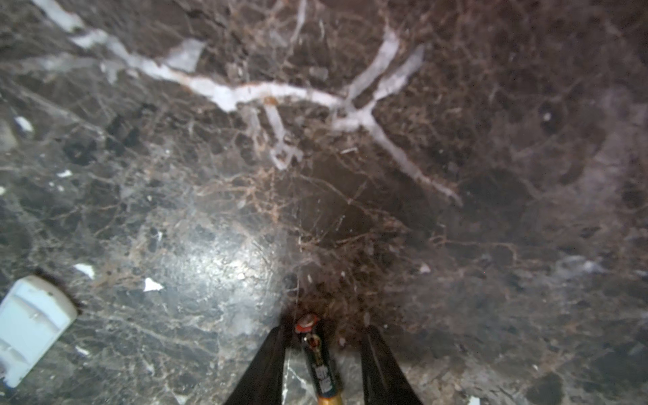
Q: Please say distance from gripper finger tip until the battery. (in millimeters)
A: 8
